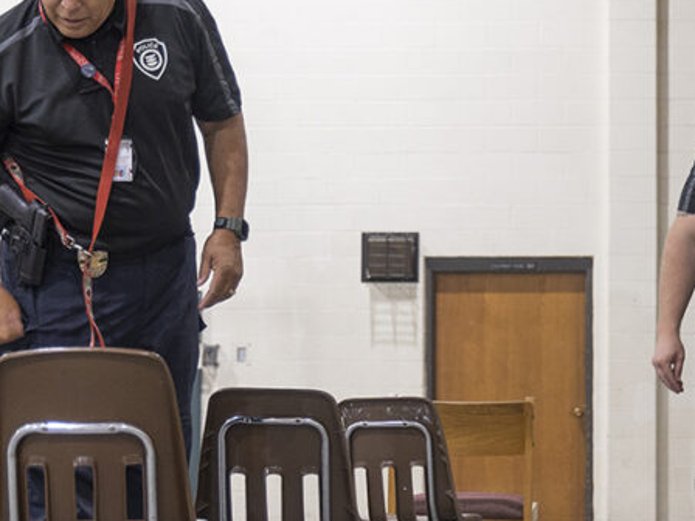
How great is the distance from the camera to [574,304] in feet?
84.5

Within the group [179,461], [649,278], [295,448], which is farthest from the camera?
[649,278]

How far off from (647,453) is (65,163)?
18130 millimetres

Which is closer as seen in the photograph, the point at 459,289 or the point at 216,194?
the point at 216,194

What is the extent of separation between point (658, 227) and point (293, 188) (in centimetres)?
267

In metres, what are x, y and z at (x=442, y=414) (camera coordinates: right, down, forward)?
(0.34, 0.55, 12.65)

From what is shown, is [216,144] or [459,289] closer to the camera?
[216,144]

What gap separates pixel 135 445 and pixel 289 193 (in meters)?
19.7

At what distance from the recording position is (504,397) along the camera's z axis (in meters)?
26.1

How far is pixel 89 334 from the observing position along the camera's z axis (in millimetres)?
7413

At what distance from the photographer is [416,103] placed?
25843mm

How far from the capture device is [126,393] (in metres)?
6.23

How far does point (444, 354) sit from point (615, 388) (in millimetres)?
1296

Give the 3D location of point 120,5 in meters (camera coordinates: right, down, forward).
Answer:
(-0.49, -0.55, 7.65)

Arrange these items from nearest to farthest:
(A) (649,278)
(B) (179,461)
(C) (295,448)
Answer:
(B) (179,461) < (C) (295,448) < (A) (649,278)

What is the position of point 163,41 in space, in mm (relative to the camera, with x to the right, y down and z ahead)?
(-398, -475, 7694)

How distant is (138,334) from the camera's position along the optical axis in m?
7.52

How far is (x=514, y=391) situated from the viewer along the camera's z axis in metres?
25.9

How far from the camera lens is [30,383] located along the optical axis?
20.7 feet

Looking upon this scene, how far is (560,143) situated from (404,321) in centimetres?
173

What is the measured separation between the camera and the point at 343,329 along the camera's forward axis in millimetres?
25764

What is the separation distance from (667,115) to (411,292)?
7.40 feet
